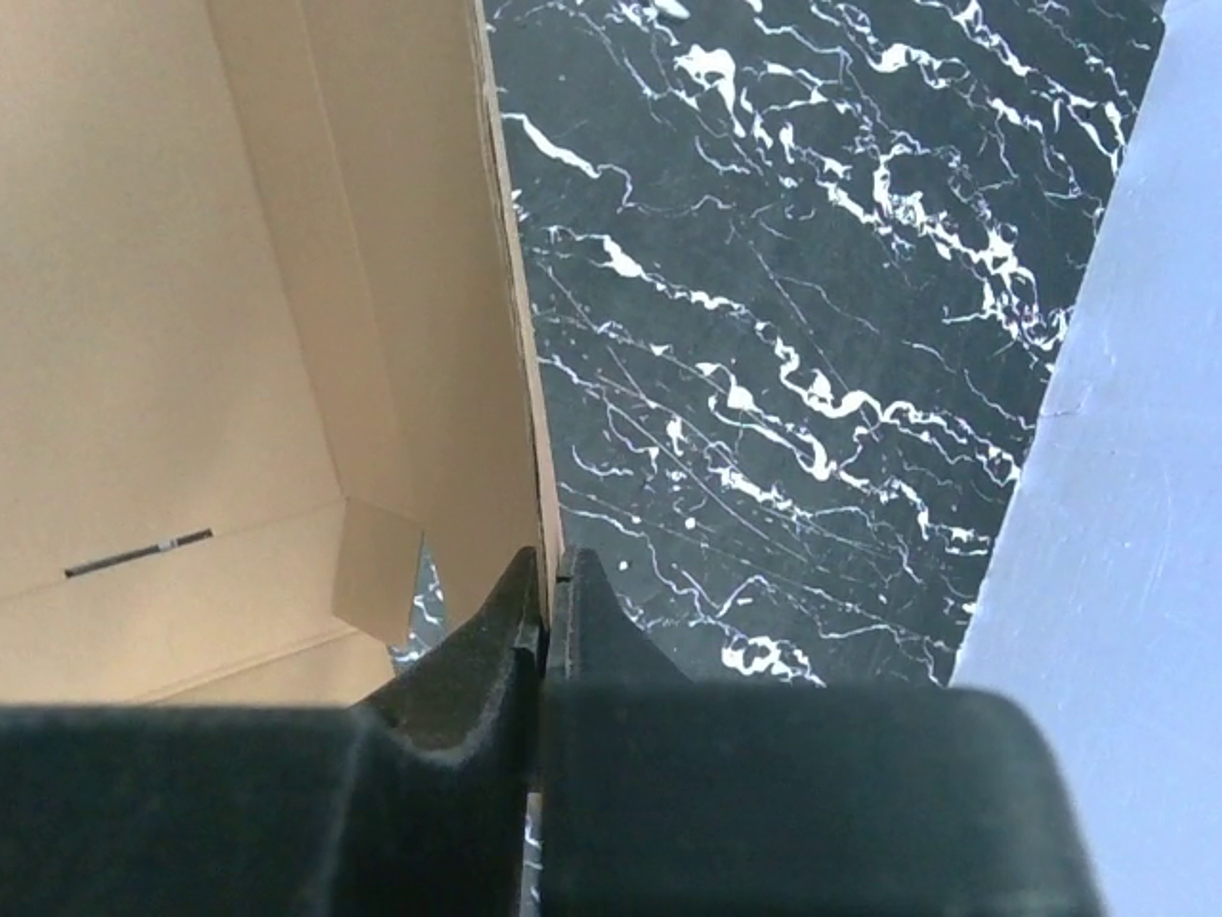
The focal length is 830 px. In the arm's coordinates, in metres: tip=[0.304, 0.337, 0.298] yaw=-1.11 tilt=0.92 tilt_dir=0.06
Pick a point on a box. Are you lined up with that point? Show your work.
Box: at (161, 352)
Going straight down, the gripper lands at: (314, 478)
Offset right in the picture ≈ -0.063 m
Offset up in the picture ≈ 0.055 m
Picture right, in the arm's axes = (cos(yaw), sin(yaw)) = (cos(-1.11), sin(-1.11)) = (0.445, -0.896)
Picture up, in the arm's axes = (-sin(yaw), cos(yaw)) = (0.896, 0.445)
Move = offset right × picture right + offset up × picture up = -0.063 × (0.445, -0.896) + 0.055 × (0.896, 0.445) = (0.021, 0.081) m
Target = tip + move = (0.304, 0.337) + (0.021, 0.081) = (0.325, 0.418) m
Distance to move = √(0.021² + 0.081²) = 0.084 m
Lined up (within 0.02 m)? 0.084 ≥ 0.02, so no
